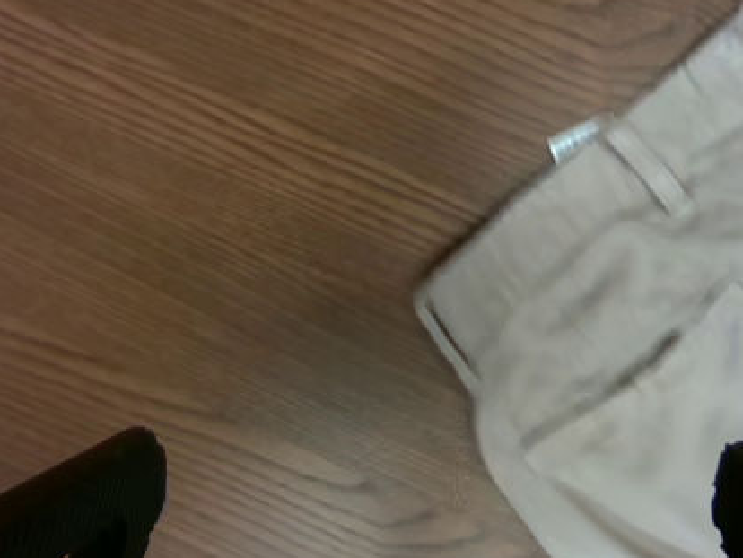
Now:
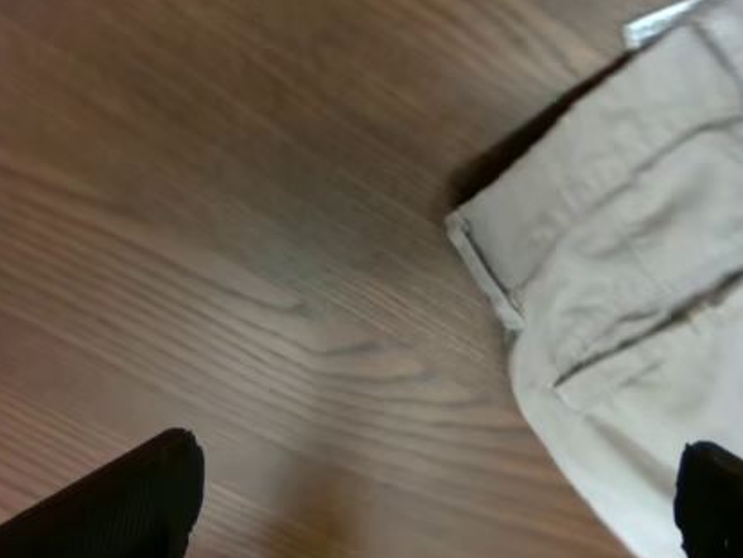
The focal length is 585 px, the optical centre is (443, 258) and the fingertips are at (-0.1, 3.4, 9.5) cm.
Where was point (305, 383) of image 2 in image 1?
[375, 555]
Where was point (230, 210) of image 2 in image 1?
[304, 408]
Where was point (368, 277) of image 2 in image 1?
[421, 452]
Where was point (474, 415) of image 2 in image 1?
out of view
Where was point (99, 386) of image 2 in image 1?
out of view
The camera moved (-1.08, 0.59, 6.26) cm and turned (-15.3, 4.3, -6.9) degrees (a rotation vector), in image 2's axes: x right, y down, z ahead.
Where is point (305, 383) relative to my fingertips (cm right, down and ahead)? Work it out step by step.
In image 1: (375, 555)
Lens distortion: small, but the point shifts too little to triangulate reliably
Estimated depth ≈ 28.6 cm
Right of the camera = (x - centre x) * depth / focal length = (305 - 443) * 28.6 / 585 = -6.7 cm
Down from the camera = (y - centre y) * depth / focal length = (383 - 258) * 28.6 / 585 = 6.1 cm
From the fingertips = (right, down, depth) - fingertips = (-6.7, 6.1, 28.6) - (-0.1, 3.4, 9.5) = (-6.6, 2.7, 19.1) cm
Between the fingers? no
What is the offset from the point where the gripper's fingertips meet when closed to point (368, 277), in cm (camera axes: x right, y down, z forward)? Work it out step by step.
In image 1: (421, 452)
Lens distortion: small
With the camera's turn undone = (421, 452) rotated by (15.3, -4.3, 6.9) degrees = (366, 284)
Disparity in y = 284 - 277 = 7 px, too small to triangulate
Estimated depth ≈ 26.7 cm
Right of the camera = (x - centre x) * depth / focal length = (368 - 443) * 26.7 / 585 = -3.4 cm
Down from the camera = (y - centre y) * depth / focal length = (277 - 258) * 26.7 / 585 = 0.9 cm
From the fingertips = (right, down, depth) - fingertips = (-3.4, 0.9, 26.7) - (-0.1, 3.4, 9.5) = (-3.3, -2.5, 17.2) cm
Between the fingers? no
